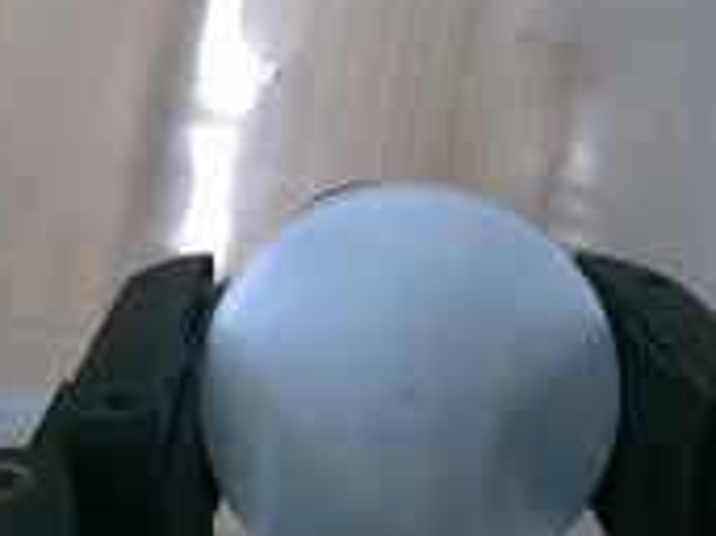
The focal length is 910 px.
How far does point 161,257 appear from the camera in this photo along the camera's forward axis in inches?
8.68

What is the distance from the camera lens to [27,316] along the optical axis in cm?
22.1

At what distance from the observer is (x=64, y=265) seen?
0.22m

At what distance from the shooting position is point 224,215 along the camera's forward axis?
0.22 meters

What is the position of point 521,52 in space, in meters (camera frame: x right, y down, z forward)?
(0.038, -0.051, 0.219)

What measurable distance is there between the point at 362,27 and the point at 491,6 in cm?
3.1

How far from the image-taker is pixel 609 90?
220 millimetres

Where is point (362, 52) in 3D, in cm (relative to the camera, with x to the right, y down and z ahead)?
(0.1, -5.2, 21.8)

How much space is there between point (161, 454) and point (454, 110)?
0.16 meters

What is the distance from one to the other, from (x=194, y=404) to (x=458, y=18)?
15.5 centimetres

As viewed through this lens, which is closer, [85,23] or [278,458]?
[278,458]

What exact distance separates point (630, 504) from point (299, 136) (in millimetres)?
148

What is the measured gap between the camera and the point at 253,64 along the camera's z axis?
0.715 feet

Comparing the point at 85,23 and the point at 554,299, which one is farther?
the point at 85,23

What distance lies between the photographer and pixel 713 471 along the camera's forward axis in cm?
7.5

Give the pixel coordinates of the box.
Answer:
(684, 43)

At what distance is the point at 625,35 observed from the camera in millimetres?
219

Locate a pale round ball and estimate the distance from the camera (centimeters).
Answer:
(412, 391), 8.6 centimeters
